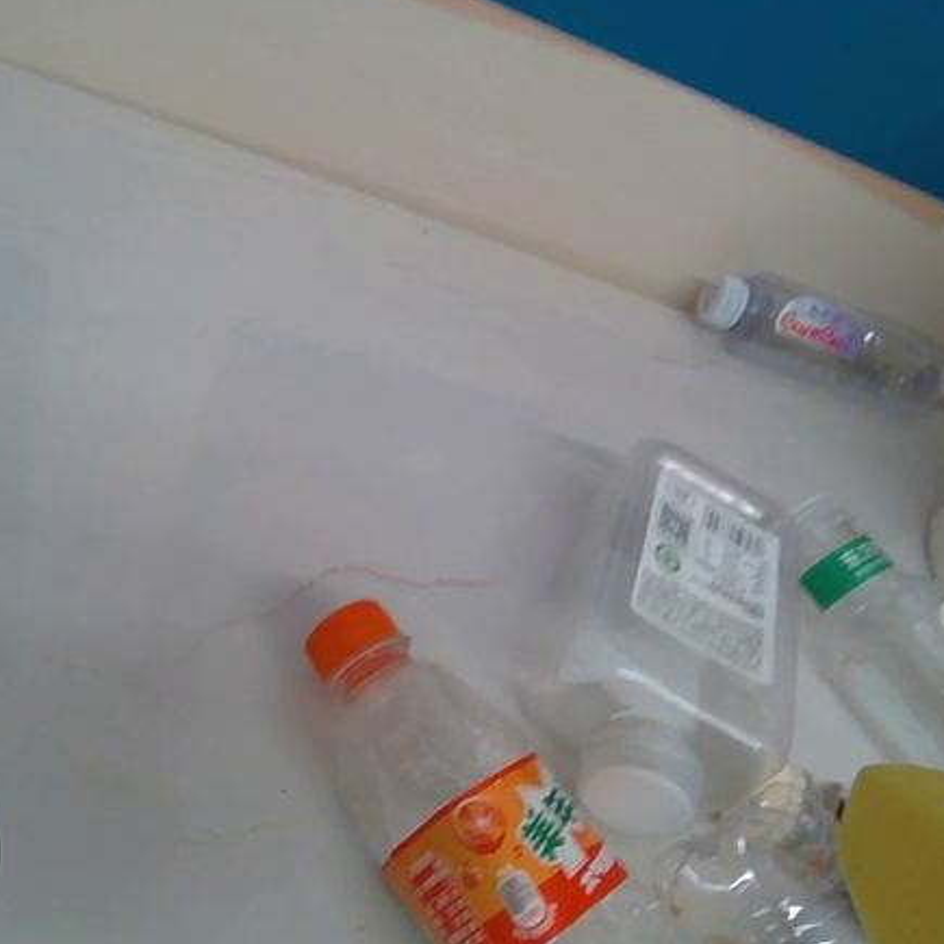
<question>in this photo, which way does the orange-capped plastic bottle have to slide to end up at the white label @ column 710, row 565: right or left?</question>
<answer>right</answer>
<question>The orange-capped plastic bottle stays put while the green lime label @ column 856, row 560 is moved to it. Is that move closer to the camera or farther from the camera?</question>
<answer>closer</answer>
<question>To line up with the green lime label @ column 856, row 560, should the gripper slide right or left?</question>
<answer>right</answer>
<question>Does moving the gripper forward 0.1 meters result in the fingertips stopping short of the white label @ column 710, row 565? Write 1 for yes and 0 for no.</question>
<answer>1</answer>
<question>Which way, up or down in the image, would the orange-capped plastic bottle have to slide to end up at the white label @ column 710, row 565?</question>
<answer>up</answer>
